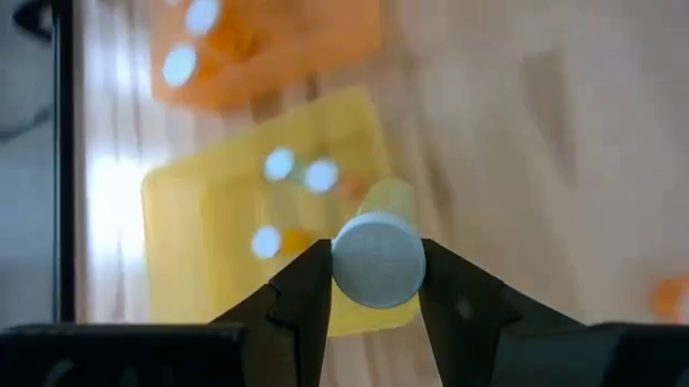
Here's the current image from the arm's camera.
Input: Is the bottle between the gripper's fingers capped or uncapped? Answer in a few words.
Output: Capped
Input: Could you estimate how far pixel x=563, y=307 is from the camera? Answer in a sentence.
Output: Pixel x=563, y=307 lies at roughly 268 mm from the camera.
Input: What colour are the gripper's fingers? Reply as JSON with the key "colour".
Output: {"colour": "black"}
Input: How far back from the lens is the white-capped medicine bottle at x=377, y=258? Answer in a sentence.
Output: Relative to the camera, the white-capped medicine bottle at x=377, y=258 sits at a depth of 94 mm.
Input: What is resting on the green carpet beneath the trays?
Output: There is no green carpet; the trays rest on a pale, wood-look surface.
